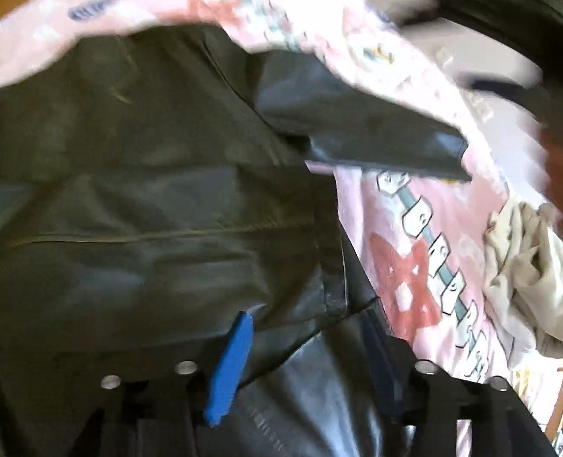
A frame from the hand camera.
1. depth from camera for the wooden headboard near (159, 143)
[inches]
I can't answer that: there isn't a wooden headboard in the photo.
